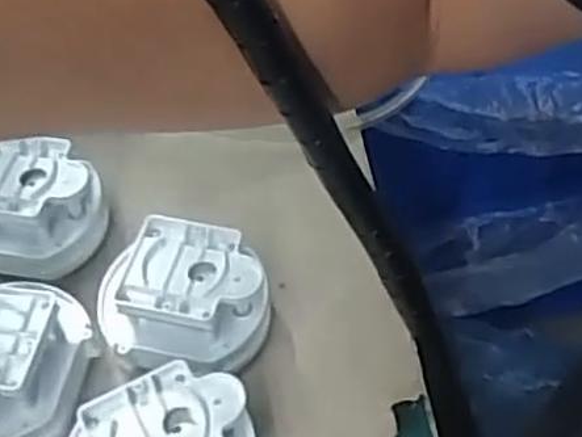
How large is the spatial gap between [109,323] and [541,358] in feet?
0.975

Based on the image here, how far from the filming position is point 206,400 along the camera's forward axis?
327mm

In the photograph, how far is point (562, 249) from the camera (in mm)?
979

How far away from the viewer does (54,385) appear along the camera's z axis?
14.00 inches

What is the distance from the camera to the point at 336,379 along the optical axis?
14.85 inches

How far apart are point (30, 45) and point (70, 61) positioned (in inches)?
0.60

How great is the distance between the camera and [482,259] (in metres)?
0.964

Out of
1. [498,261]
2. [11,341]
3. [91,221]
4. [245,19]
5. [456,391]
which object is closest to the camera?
[245,19]

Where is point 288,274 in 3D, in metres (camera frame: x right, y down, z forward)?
(-0.001, 0.026, 0.408)

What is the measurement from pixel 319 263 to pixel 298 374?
0.167ft

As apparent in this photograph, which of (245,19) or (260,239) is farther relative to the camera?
(260,239)

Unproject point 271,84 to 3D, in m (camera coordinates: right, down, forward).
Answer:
(-0.006, -0.040, 0.254)

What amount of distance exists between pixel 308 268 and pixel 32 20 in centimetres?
22.0

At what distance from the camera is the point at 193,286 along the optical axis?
0.355m

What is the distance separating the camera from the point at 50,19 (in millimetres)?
211

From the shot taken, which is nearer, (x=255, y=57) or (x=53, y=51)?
(x=53, y=51)

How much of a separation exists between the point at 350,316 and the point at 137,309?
0.310 feet

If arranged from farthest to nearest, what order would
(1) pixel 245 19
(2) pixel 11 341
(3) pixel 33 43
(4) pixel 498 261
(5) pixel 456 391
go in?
1. (4) pixel 498 261
2. (5) pixel 456 391
3. (2) pixel 11 341
4. (1) pixel 245 19
5. (3) pixel 33 43

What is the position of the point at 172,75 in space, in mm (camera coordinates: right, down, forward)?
(-35, -42, 256)

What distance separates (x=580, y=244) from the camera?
0.978m

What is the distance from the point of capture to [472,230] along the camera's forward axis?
0.966 m

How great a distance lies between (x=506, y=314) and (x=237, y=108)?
2.529 ft

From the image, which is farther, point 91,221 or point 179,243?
point 91,221
